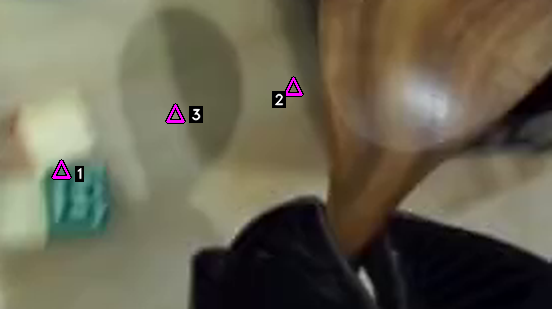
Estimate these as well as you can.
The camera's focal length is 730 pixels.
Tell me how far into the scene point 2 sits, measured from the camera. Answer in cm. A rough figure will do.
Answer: 44
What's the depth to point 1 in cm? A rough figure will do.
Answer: 34
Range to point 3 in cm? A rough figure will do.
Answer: 40
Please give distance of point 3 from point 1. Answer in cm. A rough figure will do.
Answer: 8
